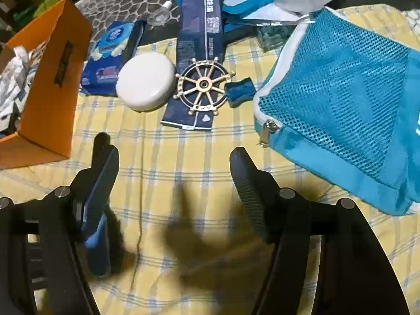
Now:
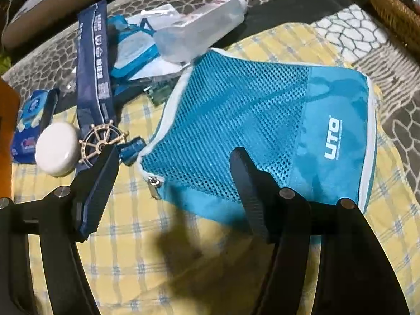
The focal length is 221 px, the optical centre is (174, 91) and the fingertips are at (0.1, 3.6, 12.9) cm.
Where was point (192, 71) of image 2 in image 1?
[309, 23]
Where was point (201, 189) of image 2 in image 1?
[315, 140]
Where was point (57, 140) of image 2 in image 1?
[151, 70]
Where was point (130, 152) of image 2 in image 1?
[238, 93]
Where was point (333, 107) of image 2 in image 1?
out of view
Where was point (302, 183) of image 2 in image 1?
[401, 150]
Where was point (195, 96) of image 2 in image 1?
[311, 48]
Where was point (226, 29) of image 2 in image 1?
out of view
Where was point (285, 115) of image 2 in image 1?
[388, 86]
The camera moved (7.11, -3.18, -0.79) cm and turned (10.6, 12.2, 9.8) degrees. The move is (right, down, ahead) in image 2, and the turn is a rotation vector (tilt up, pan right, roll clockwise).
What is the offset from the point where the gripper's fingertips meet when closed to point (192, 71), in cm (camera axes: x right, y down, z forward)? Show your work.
Match in image 1: (309, 23)
Lens distortion: too large to triangulate
Estimated depth ~ 25.1 cm
Right of the camera = (x - centre x) * depth / focal length = (192 - 174) * 25.1 / 221 = 2.0 cm
Down from the camera = (y - centre y) * depth / focal length = (71 - 91) * 25.1 / 221 = -2.3 cm
Offset = (right, down, depth) - fingertips = (2.0, -2.3, 25.1) - (0.1, 3.6, 12.9) = (1.9, -5.9, 12.2) cm
Between the fingers? no
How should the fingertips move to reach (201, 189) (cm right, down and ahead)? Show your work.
Match in image 1: (315, 140)
Lens distortion: too large to triangulate
Estimated depth ~ 18.2 cm
Right of the camera ~ 2.4 cm
Down from the camera ~ 8.7 cm
Offset = (right, down, depth) - fingertips = (2.4, 8.7, 18.2) - (0.1, 3.6, 12.9) = (2.3, 5.1, 5.3) cm
Between the fingers? no
